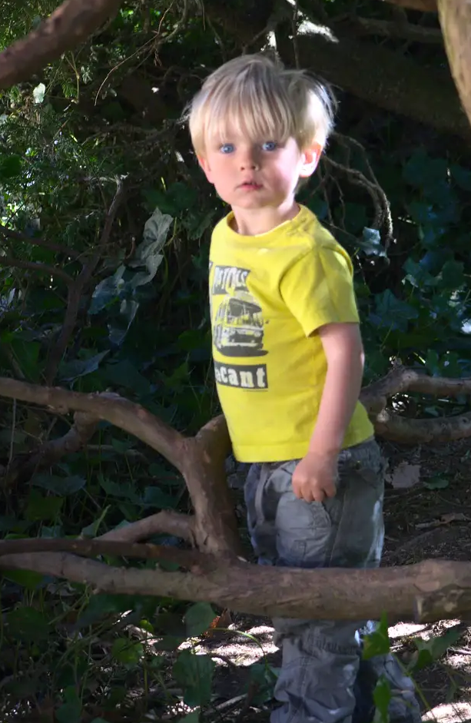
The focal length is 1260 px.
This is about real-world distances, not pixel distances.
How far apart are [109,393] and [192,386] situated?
1.51 metres

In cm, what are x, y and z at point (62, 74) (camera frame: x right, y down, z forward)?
(-60, -100, 442)

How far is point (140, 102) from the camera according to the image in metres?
4.89

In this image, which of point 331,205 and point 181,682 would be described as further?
point 331,205

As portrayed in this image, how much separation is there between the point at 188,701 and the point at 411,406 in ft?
7.57

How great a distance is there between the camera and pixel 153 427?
2592 millimetres

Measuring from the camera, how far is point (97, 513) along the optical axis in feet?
12.4

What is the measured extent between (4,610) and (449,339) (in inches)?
88.9

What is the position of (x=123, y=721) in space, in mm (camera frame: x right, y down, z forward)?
(-246, 790, 2750)

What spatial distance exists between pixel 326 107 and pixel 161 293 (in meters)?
1.83

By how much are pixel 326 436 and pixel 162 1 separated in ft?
7.37

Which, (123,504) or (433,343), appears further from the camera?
(433,343)

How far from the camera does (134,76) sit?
486 cm

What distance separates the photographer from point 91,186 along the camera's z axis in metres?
4.53

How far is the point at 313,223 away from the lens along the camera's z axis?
8.75ft

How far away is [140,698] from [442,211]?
2.90 meters

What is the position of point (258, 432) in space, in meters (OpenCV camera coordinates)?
(0.05, 0.15, 2.64)

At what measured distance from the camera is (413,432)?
2.96m

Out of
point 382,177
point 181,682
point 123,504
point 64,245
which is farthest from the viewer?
point 382,177

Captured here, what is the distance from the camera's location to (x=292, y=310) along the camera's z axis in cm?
258

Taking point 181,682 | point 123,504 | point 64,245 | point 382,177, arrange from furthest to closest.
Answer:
1. point 382,177
2. point 64,245
3. point 123,504
4. point 181,682

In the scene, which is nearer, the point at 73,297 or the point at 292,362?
the point at 292,362

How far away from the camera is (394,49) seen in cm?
517
